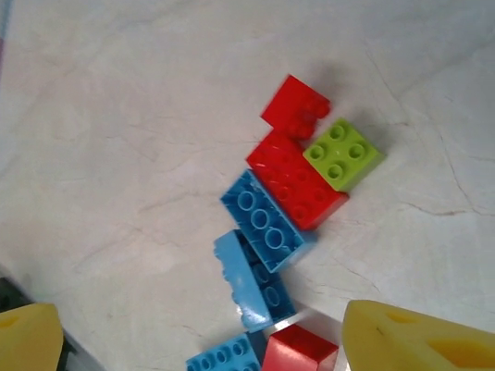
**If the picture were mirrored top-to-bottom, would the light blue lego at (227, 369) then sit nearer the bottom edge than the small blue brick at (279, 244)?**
No

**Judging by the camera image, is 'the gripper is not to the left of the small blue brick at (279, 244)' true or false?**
False

